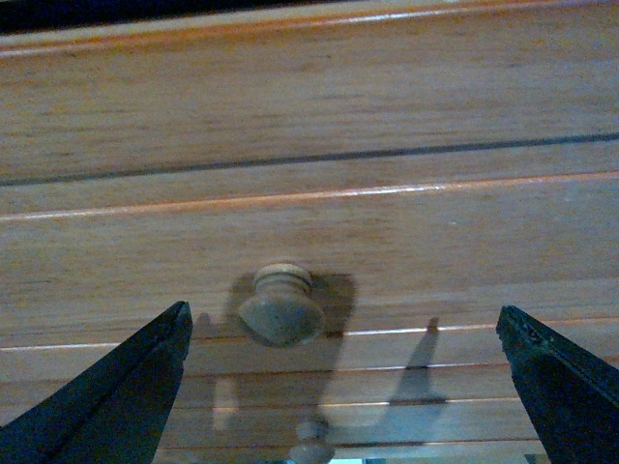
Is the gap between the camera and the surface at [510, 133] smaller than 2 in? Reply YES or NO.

NO

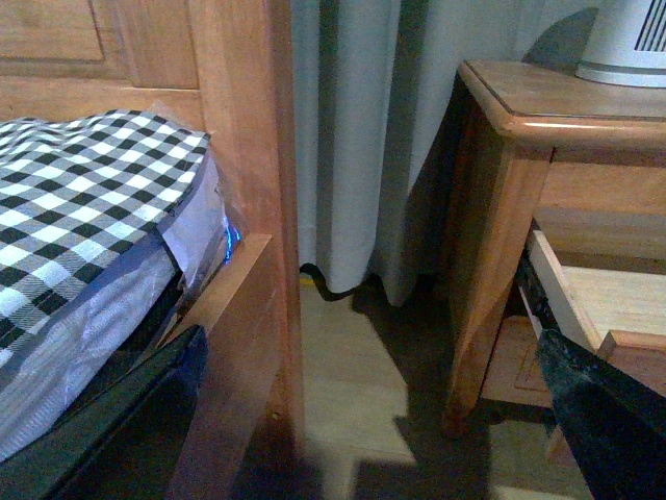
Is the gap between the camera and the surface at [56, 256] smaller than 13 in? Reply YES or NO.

YES

